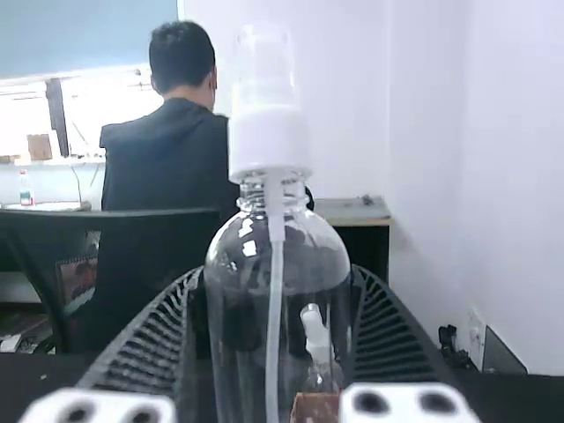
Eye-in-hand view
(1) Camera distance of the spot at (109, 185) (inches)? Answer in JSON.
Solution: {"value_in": 38.6}
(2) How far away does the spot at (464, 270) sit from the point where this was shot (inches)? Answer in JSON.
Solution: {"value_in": 58.5}
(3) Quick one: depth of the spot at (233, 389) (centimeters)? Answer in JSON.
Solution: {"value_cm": 12.3}
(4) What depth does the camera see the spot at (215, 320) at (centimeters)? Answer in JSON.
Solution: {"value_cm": 12.4}
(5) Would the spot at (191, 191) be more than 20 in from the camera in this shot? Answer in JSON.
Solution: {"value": true}
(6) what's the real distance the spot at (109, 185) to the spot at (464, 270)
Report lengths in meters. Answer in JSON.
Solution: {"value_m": 1.249}
